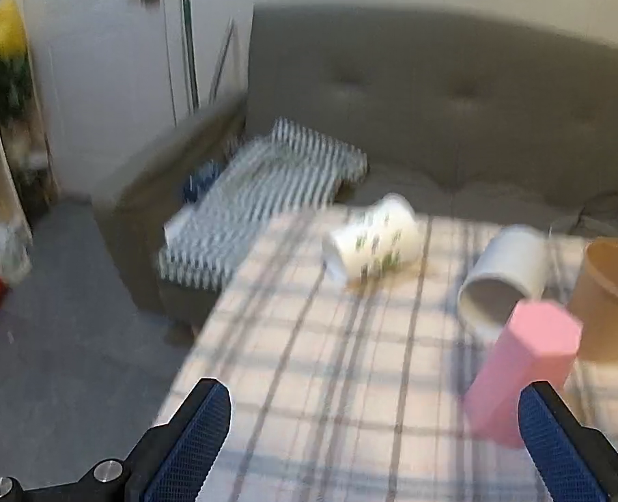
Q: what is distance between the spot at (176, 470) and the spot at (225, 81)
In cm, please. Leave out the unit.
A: 131.8
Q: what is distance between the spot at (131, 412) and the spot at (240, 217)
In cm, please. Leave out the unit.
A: 51.7
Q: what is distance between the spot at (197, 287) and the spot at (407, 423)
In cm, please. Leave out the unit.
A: 58.0
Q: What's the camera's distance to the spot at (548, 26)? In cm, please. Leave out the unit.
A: 83.8
